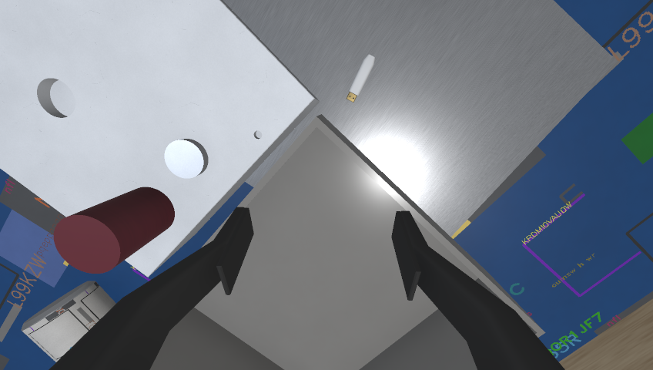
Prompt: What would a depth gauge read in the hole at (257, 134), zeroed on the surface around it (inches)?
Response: 0.2

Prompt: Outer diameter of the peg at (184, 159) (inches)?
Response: 1.1

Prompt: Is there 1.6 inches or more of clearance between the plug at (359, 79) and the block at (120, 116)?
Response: No.

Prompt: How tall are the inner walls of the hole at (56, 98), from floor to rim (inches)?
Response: 0.3

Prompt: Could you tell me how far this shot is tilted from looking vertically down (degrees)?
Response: 16

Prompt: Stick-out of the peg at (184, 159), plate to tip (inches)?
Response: 0.3

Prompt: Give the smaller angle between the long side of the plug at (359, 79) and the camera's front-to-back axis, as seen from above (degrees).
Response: 21

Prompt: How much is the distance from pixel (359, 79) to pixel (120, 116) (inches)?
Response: 7.5

